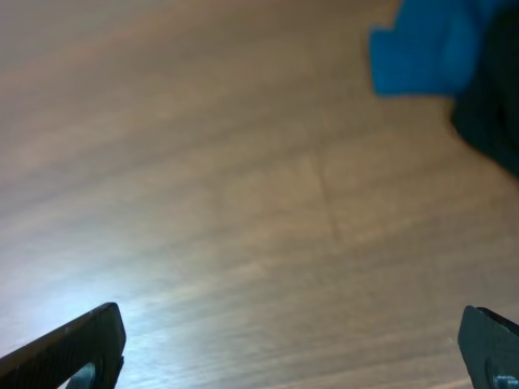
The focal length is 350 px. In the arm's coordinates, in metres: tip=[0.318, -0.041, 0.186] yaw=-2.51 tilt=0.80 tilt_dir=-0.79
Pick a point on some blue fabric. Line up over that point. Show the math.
Blue fabric: pixel (424, 52)
Where the gripper would land: (340, 325)
Gap right in the image: about 0.094 m
Gap up in the image: about 0.255 m
Image right, in the arm's axes = (cos(yaw), sin(yaw)) = (cos(-2.51), sin(-2.51)) = (-0.807, -0.590)
Image up, in the arm's axes = (-sin(yaw), cos(yaw)) = (0.590, -0.807)
Move = gap right * image right + gap up * image up = 0.094 * (-0.807, -0.590) + 0.255 * (0.590, -0.807) = (0.075, -0.261) m
New position = tip + move = (0.318, -0.041) + (0.075, -0.261) = (0.393, -0.302) m
Distance to move = sqrt(0.075^2 + (-0.261)^2) = 0.272 m
Lined up before moving (within 0.02 m)? 0.272 >= 0.02, so no
